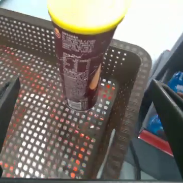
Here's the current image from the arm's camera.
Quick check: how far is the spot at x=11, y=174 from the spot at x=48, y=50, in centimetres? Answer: 24.6 cm
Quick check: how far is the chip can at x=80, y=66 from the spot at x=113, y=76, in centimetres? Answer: 16.4 cm
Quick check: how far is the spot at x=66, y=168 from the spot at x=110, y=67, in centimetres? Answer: 20.4 cm
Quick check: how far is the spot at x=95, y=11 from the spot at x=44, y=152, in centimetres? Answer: 24.4 cm
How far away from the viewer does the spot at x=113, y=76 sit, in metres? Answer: 0.347 m
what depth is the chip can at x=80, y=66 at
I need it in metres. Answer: 0.193 m
